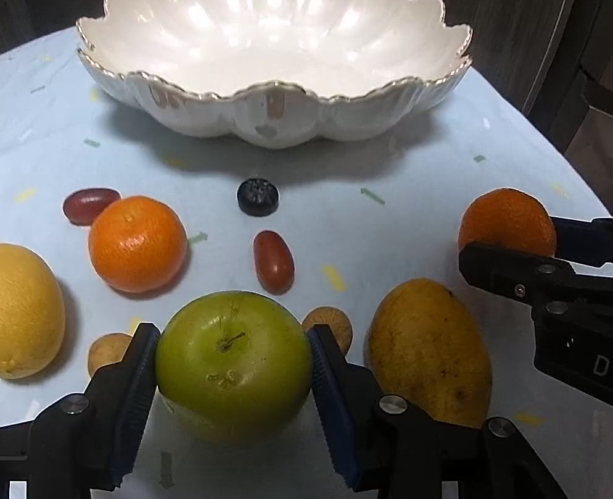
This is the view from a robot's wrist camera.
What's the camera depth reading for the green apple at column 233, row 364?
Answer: 9.2 centimeters
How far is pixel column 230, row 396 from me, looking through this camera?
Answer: 8.8 centimeters
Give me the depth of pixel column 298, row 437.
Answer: 13.5 centimeters
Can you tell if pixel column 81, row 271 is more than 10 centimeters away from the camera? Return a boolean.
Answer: true
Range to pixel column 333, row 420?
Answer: 8.4 centimeters
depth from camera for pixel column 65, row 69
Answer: 27.3 centimeters
